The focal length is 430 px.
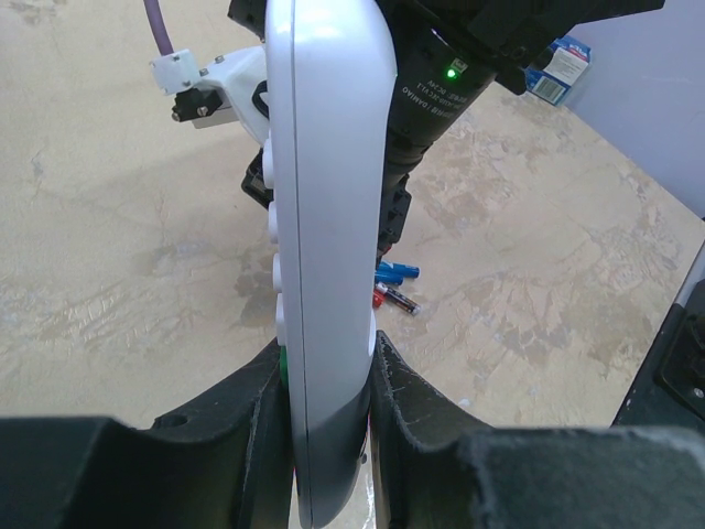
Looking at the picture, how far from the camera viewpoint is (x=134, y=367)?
28.3cm

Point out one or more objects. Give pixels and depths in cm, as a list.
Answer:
- remote control (325, 198): 7.1 cm

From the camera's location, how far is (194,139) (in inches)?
15.85

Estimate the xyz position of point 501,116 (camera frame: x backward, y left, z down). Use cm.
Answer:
(-59.7, -19.9, -21.2)

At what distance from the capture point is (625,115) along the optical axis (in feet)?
2.16

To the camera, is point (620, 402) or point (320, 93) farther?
point (620, 402)

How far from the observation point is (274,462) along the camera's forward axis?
0.293 ft

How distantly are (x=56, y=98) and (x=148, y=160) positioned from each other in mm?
102

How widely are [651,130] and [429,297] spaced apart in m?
0.51

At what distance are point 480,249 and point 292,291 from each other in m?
0.39

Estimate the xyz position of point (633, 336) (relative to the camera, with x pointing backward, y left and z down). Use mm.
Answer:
(-445, -288, 72)

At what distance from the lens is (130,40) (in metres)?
0.45

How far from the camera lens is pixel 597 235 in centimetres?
51.9

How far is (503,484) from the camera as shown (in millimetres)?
31

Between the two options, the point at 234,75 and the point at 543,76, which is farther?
the point at 543,76

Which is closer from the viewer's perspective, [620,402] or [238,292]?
[238,292]

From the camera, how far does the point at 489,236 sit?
18.02 inches

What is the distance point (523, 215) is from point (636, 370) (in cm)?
19.7
